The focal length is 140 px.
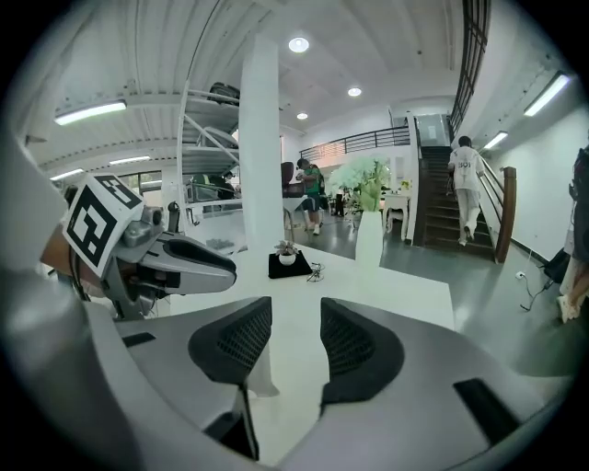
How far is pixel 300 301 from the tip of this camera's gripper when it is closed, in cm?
25.7

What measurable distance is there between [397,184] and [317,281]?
5.736 metres

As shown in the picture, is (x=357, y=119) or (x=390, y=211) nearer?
(x=390, y=211)

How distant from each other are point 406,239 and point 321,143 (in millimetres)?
6270

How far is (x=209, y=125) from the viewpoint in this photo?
1.108 meters

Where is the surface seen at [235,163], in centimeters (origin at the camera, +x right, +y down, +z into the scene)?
(-66.3, -73.6, 135.5)

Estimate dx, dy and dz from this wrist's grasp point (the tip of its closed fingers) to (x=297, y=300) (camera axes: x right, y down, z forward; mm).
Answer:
(10, 124, 228)

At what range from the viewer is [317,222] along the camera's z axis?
2804 mm

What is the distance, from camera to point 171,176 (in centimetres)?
396.1

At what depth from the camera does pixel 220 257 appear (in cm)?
17.6

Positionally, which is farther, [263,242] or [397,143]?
[397,143]

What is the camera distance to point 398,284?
0.346 m

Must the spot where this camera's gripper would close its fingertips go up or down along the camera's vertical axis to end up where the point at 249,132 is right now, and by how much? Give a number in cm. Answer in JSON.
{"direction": "up", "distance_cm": 75.4}

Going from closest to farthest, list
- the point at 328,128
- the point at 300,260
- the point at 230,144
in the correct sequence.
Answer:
the point at 300,260 < the point at 230,144 < the point at 328,128

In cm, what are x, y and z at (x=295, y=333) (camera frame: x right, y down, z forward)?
(-0.1, 20.2, 23.8)

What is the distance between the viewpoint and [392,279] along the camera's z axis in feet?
1.239

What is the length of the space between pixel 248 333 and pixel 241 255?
61.5 cm

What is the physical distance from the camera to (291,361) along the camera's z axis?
0.593ft

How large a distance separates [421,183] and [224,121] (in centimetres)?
262.5

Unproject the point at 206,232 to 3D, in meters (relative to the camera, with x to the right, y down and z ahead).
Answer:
(-0.764, 0.010, 1.068)

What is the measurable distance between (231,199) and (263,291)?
1.008m

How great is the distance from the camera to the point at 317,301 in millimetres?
326

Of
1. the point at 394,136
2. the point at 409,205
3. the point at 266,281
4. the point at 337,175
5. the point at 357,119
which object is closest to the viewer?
the point at 337,175

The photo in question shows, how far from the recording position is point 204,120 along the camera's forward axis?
0.992 metres

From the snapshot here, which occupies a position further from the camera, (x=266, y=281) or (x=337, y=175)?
(x=266, y=281)

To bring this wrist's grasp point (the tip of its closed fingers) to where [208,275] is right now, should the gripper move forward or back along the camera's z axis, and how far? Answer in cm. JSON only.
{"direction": "forward", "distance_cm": 2.1}

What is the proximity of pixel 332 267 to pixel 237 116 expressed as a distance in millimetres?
1535
